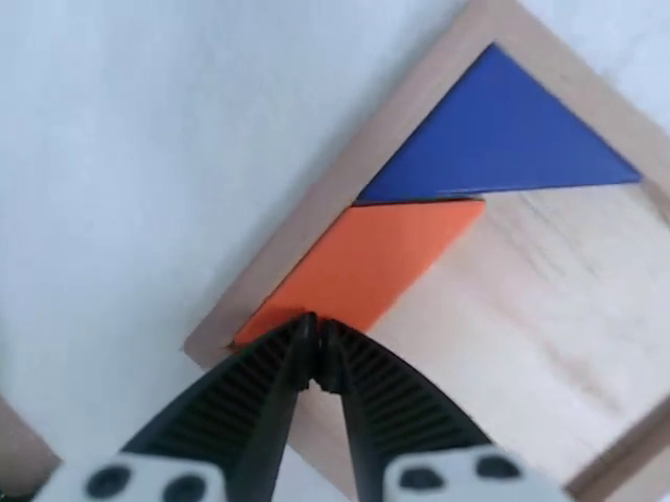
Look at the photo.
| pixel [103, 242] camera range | 14.1 cm |
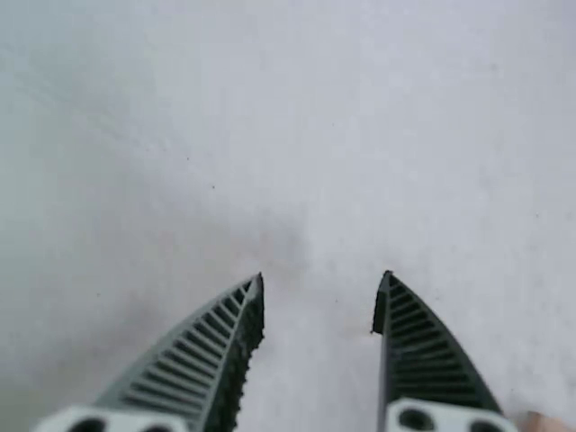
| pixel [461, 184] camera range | 17.4 cm |
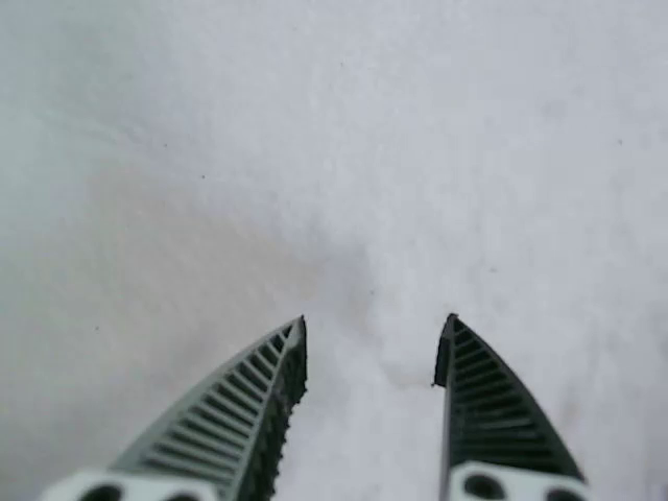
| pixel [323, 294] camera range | 14.9 cm |
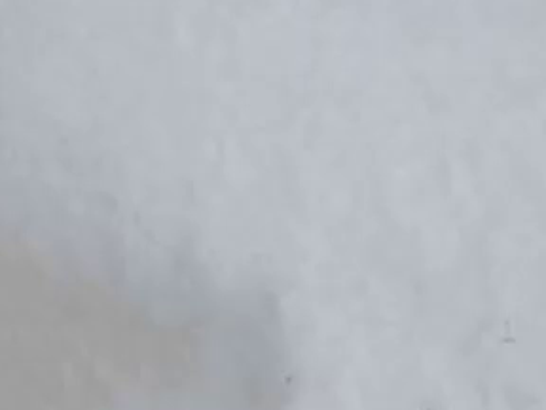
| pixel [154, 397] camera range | 14.5 cm |
